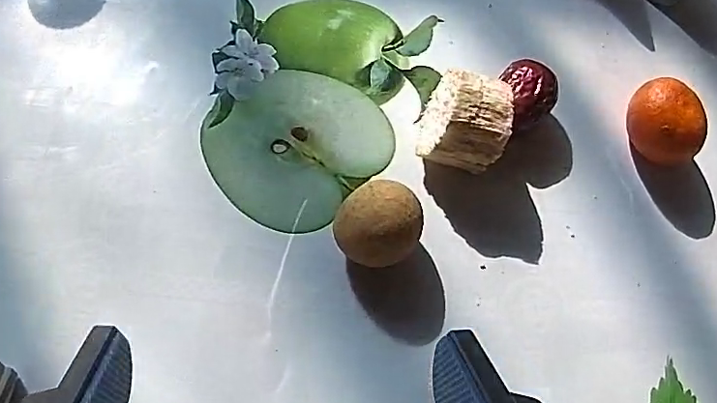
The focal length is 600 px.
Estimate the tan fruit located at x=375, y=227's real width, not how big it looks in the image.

25 mm

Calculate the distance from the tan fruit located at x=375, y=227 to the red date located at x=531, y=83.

Estimated: 75 mm.

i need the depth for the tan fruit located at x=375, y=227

Looks like 156 mm.

